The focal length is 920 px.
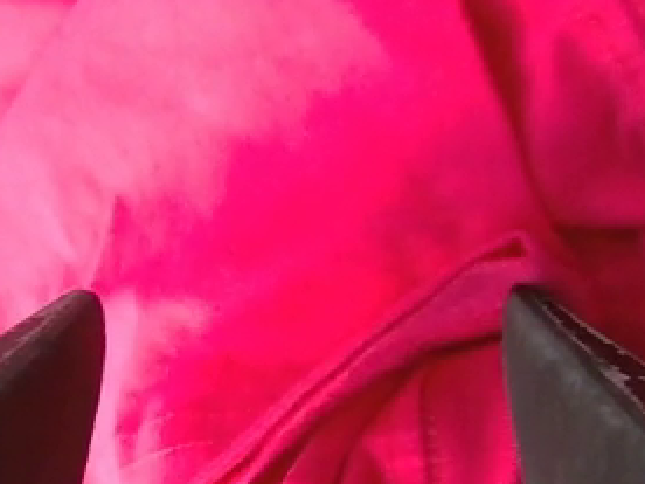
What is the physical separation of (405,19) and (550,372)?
64 mm

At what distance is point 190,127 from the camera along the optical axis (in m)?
0.198

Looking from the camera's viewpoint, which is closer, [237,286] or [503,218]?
[503,218]

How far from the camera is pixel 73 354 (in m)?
0.127

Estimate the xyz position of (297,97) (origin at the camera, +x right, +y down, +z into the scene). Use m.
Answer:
(-0.005, -0.028, 0.175)

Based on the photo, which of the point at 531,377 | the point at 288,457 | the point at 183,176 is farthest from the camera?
the point at 183,176

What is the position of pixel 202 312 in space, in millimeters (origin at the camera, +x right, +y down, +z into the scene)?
(-25, 14, 190)

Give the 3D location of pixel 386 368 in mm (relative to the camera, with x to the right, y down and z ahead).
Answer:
(11, 22, 161)

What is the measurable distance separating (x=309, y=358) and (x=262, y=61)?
0.058 metres

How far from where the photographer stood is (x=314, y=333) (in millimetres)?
172

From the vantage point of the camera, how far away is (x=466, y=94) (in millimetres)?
147

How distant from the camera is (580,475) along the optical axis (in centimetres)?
10.8

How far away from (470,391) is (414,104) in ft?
0.162

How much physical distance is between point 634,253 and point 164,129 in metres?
0.108

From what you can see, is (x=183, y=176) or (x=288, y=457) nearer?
(x=288, y=457)

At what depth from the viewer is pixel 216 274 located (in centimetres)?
19.0

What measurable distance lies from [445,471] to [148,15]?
11.1 cm

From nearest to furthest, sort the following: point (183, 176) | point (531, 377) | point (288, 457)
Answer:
1. point (531, 377)
2. point (288, 457)
3. point (183, 176)

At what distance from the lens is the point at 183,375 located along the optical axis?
18.9cm

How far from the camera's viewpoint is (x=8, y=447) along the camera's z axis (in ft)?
0.333

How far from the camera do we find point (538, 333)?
12.9 cm

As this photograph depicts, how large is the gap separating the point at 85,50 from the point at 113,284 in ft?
0.181

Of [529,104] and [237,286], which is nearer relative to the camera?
[529,104]
